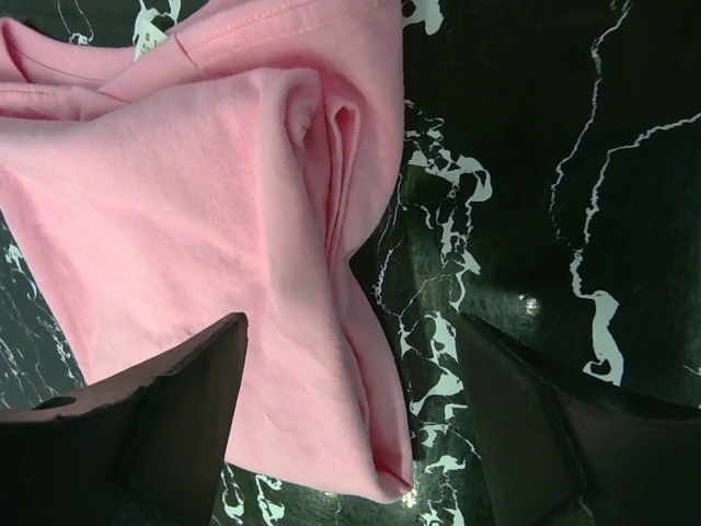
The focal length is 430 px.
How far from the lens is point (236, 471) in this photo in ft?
0.973

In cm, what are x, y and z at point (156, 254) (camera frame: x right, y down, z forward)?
(-9.0, -0.6, 19.2)

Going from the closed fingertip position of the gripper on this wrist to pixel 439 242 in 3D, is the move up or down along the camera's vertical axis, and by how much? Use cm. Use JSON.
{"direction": "up", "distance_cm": 2.9}

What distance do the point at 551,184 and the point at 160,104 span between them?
0.139 m

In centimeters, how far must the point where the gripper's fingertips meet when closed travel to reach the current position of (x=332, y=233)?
3.4

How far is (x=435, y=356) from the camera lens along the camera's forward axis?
0.186 meters

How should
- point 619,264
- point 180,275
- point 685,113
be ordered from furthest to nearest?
1. point 180,275
2. point 619,264
3. point 685,113

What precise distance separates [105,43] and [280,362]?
163mm

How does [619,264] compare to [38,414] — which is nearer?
[38,414]

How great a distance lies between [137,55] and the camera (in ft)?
0.600

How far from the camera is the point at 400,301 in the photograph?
0.182 meters

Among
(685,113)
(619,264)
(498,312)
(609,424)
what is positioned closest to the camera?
(609,424)

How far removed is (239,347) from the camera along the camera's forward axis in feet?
0.452

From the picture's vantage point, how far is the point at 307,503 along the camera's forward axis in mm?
275

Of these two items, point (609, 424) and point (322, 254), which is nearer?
point (609, 424)

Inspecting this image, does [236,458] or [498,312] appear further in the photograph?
[236,458]

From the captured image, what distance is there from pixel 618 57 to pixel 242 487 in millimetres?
321

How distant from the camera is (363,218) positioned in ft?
0.534

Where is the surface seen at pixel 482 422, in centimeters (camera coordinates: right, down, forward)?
(3.6, 4.3, 12.0)

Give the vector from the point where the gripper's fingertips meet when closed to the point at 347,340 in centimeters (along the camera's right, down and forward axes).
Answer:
(-0.1, 1.0, 2.5)

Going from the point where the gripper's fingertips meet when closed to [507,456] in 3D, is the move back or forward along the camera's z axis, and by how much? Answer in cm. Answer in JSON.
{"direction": "back", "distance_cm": 4.9}

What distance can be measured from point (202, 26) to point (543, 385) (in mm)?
157

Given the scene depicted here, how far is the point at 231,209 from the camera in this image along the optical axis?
160 millimetres

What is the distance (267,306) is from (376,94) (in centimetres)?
8.9

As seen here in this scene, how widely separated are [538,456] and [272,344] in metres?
0.118

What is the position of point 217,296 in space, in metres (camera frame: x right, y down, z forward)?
(-0.060, 0.013, 0.187)

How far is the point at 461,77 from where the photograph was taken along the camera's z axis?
0.137m
